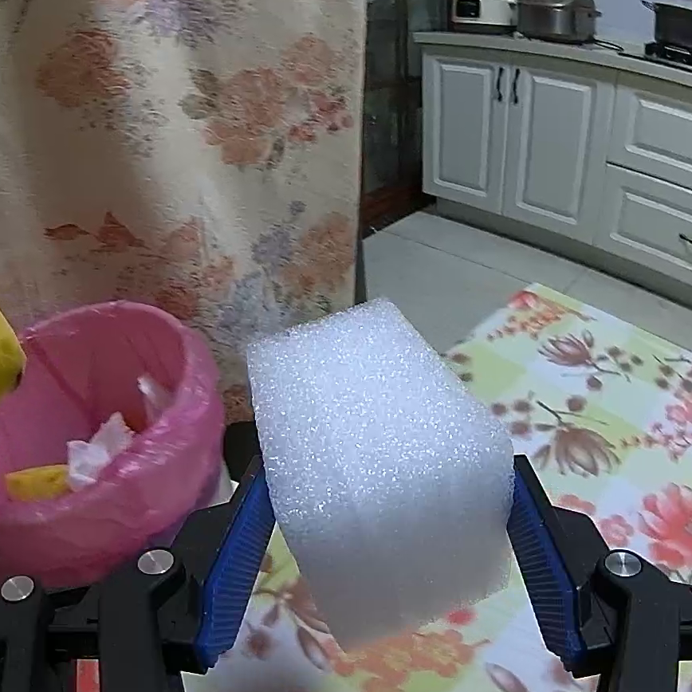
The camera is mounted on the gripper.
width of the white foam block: 5.2cm
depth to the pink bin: 39.8cm
